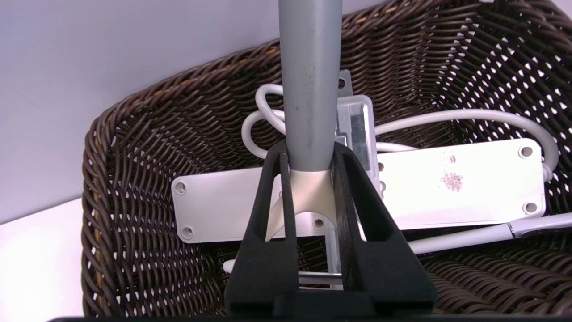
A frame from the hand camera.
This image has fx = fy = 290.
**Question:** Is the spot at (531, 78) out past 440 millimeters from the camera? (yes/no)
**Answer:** No.

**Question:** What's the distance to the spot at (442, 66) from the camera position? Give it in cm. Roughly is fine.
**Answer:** About 23 centimeters.

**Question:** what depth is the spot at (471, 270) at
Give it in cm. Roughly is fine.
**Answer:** It's 17 centimeters away.

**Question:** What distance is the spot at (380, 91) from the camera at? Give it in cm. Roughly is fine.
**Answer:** 25 centimeters, roughly.

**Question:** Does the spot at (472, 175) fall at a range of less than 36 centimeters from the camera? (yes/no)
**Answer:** Yes.

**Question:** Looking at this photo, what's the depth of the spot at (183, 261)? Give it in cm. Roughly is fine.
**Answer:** I'd estimate 21 centimeters.

